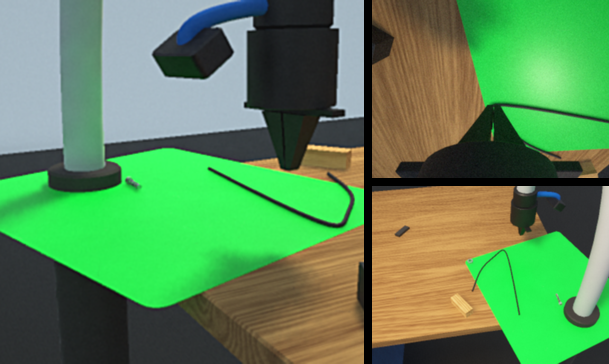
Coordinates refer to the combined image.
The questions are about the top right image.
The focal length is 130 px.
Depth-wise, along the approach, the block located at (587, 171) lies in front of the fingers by 0.037 meters.
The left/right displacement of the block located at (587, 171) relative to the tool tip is 0.189 meters right.
